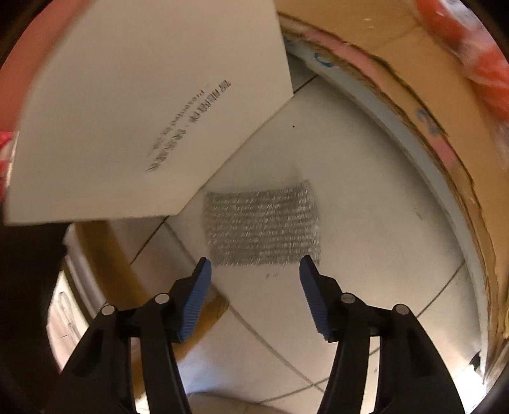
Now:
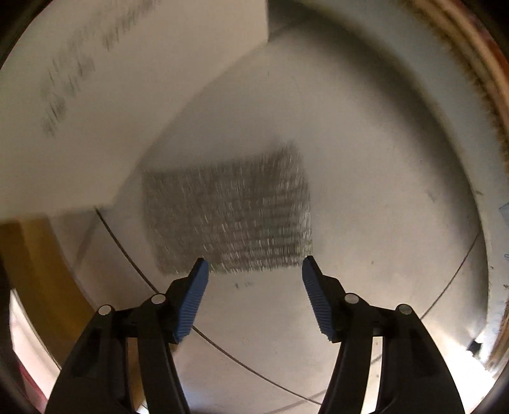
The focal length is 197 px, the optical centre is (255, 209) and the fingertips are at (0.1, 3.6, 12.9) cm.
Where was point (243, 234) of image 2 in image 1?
[274, 239]
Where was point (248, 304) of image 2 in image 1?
[275, 289]
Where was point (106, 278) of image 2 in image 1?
[164, 269]
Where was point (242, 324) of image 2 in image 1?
[269, 304]
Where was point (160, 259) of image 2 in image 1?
[214, 255]
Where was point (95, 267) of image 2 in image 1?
[156, 261]
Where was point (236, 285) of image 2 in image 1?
[268, 274]
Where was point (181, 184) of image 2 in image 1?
[233, 204]
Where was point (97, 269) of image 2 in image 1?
[156, 262]
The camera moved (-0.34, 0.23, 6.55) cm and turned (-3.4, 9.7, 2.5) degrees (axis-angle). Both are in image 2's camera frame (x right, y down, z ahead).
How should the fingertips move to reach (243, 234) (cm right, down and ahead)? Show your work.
Match in image 1: (274, 239)
Lens distortion: small
With the camera's turn undone = (274, 239) rotated by (3.4, -9.7, -2.5) degrees = (242, 227)
Disparity in y = 227 - 234 = -7 px, too small to triangulate
Depth by eye ≈ 13.5 cm
Right of the camera = (x - centre x) * depth / focal length = (243 - 255) * 13.5 / 197 = -0.8 cm
Down from the camera = (y - centre y) * depth / focal length = (234 - 209) * 13.5 / 197 = 1.7 cm
Offset = (right, down, depth) - fingertips = (-0.8, 1.7, 13.5) - (0.1, 3.6, 12.9) = (-0.9, -1.9, 0.6) cm
Would the fingertips close on that exact spot? maybe
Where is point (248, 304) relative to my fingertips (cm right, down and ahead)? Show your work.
Match in image 1: (275, 289)
Lens distortion: small
With the camera's turn undone = (275, 289) rotated by (3.4, -9.7, -2.5) degrees = (245, 275)
Disparity in y = 275 - 304 = -29 px
Pixels from centre = 275 - 209 = 66 px
Depth = (focal length * move down - pixels from centre * move ahead) / disparity = (197 * 0.23 - 66 * 6.55) / (-29) = (45.31 - 432.3) / (-29) = -386.99 / (-29) = 13.3 cm
Right of the camera ≈ -0.5 cm
Down from the camera ≈ 7.0 cm
Offset = (right, down, depth) - fingertips = (-0.5, 7.0, 13.3) - (0.1, 3.6, 12.9) = (-0.6, 3.4, 0.4) cm
Would the fingertips close on that exact spot? no
